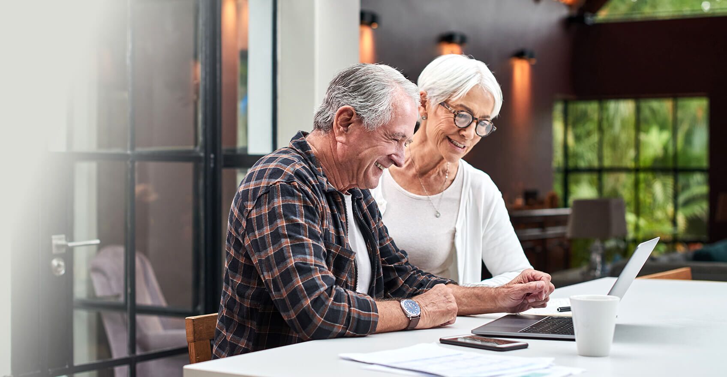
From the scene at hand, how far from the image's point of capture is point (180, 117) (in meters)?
4.11

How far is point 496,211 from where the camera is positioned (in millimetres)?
2393

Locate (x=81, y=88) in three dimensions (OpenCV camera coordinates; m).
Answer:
(-1.32, -0.47, 3.67)

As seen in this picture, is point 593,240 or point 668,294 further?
point 593,240

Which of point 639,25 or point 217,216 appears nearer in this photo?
point 217,216

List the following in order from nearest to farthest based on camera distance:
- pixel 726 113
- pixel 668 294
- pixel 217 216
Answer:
1. pixel 668 294
2. pixel 217 216
3. pixel 726 113

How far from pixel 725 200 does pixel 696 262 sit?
3.99 metres

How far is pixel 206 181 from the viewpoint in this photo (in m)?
3.61

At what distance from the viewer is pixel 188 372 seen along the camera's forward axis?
124cm

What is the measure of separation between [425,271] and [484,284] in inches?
8.5

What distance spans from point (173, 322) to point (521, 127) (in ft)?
23.0

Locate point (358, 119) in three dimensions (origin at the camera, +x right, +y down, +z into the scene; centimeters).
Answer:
(-1, -15, 167)

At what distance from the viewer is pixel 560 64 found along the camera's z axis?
1131 cm

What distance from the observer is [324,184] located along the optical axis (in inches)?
64.9

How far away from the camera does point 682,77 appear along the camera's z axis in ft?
36.5

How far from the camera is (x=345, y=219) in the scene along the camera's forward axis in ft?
5.69

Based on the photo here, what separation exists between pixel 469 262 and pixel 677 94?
32.7ft

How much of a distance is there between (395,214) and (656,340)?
999 mm

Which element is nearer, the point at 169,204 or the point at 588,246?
the point at 169,204

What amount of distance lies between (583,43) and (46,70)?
33.2 ft

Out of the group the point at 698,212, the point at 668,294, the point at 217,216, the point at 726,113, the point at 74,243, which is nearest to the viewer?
the point at 668,294

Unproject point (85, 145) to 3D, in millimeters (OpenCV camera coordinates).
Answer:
(-1320, -205, 3727)

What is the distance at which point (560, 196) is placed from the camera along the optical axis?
12562 mm
